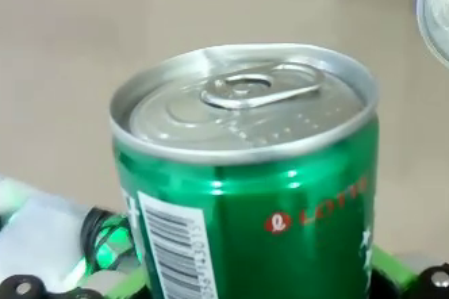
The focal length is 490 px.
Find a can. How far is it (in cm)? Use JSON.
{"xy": [246, 144], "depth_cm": 7.7}
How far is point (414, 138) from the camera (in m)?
0.325
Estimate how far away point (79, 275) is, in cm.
53.1
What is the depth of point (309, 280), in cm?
8.2
